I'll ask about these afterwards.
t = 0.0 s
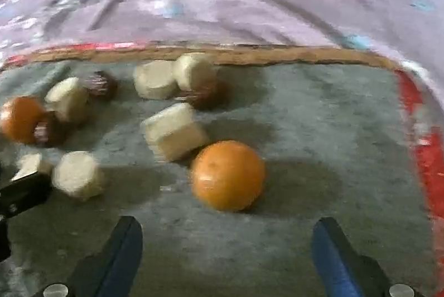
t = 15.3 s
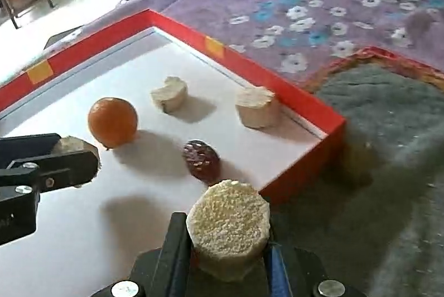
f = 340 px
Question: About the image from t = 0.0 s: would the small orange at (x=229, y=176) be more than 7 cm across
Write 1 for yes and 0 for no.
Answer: 0

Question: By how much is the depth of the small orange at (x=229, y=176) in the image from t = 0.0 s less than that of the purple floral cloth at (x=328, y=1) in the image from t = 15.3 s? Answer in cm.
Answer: 19.2 cm

